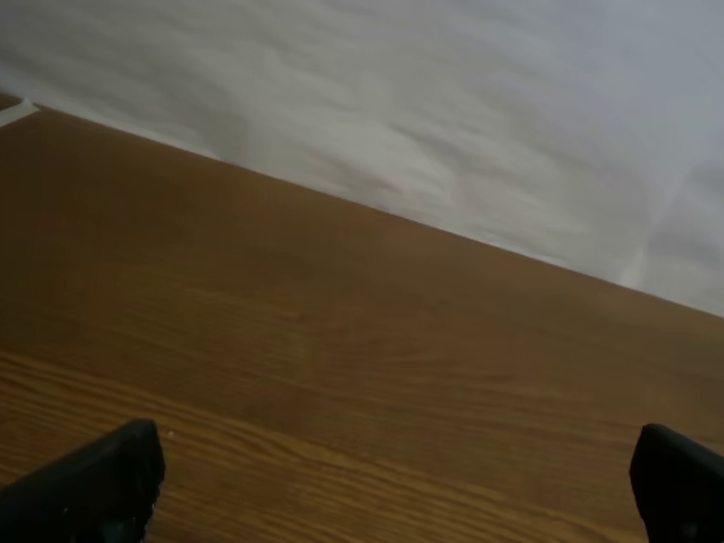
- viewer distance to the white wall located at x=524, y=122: 56.2 cm
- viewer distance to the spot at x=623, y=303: 58.9 cm
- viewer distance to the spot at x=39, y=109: 66.3 cm
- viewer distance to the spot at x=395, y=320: 44.3 cm
